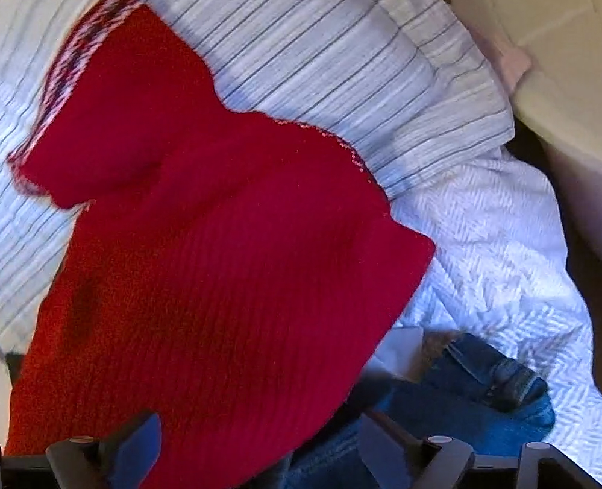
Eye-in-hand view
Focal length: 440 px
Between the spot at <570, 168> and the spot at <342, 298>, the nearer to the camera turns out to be the spot at <342, 298>.
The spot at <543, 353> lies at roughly 30.6 cm from the camera.
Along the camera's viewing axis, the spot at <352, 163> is 34.2 cm out.
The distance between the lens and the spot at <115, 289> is 29.6 cm.
